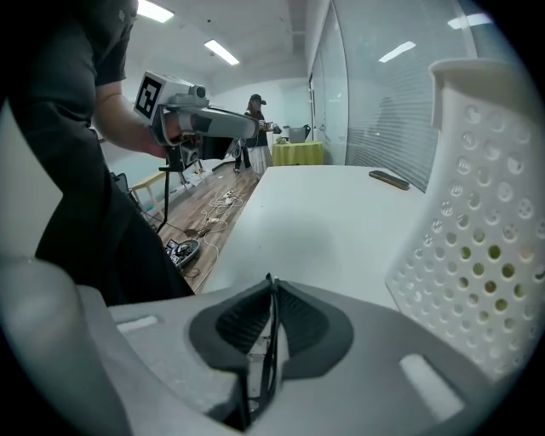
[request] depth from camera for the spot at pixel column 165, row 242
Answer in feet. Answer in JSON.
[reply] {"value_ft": 4.6}
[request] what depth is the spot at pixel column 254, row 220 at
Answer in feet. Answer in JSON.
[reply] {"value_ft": 0.9}
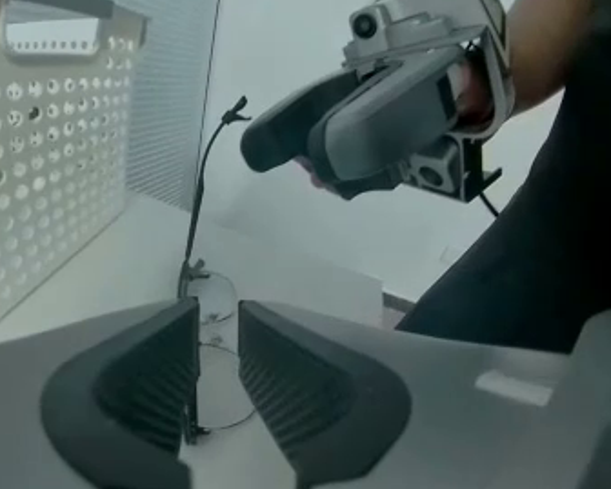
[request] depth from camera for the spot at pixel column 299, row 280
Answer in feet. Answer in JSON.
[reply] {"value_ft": 0.9}
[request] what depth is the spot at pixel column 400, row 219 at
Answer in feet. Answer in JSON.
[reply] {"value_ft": 3.6}
